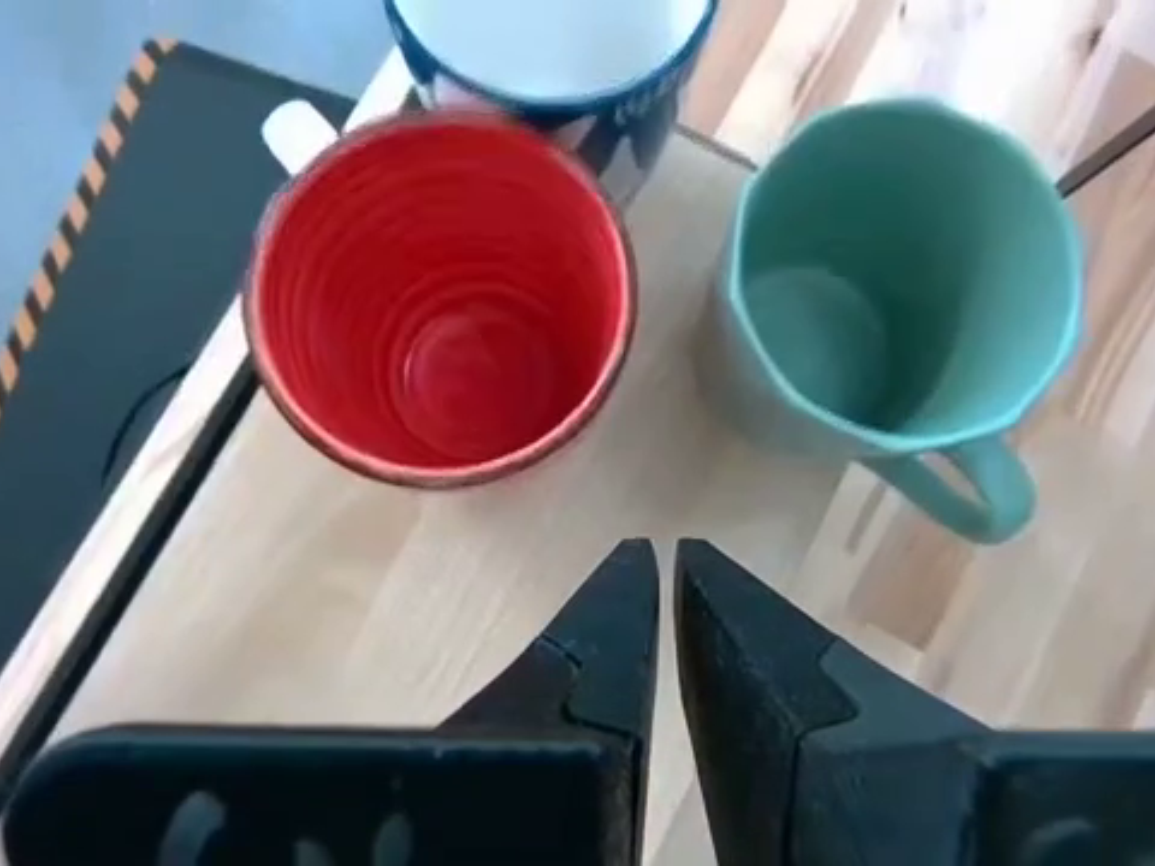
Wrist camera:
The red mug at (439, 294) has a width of 85mm.
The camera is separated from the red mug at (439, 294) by 236mm.
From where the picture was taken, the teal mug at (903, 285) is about 254mm away.
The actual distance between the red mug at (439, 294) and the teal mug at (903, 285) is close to 149mm.
